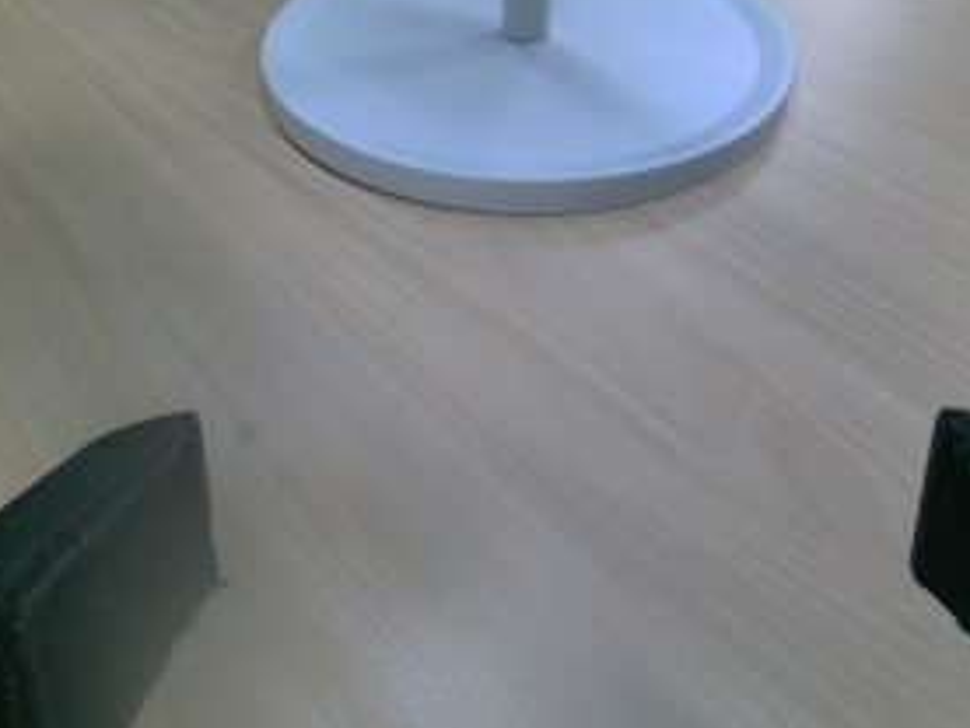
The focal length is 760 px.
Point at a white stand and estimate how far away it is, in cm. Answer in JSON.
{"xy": [583, 110], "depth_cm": 26.6}
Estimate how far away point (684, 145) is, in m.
0.249
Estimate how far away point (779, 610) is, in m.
0.157
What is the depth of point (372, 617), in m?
0.157
